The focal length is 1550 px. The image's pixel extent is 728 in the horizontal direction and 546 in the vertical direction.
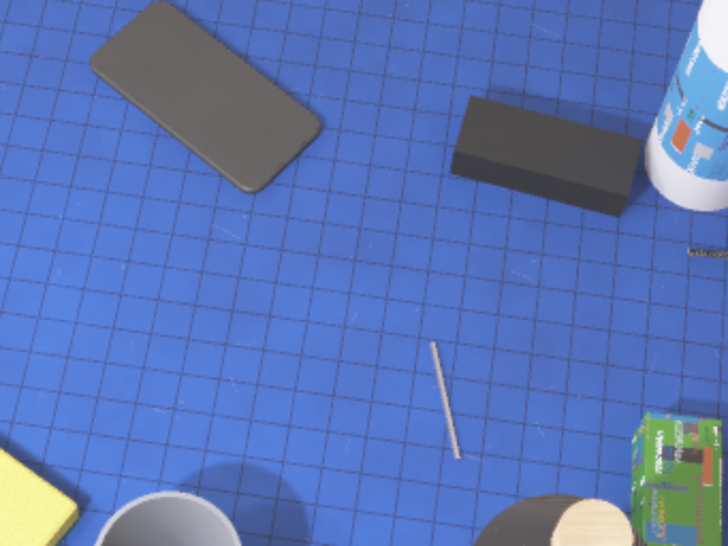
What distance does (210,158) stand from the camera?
3.396 feet

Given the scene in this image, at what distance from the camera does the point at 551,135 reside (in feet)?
3.378

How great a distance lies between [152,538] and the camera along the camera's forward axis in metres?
0.888

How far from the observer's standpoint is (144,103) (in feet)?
3.452

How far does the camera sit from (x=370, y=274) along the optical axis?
101.1 cm

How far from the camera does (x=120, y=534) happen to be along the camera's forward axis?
0.858m
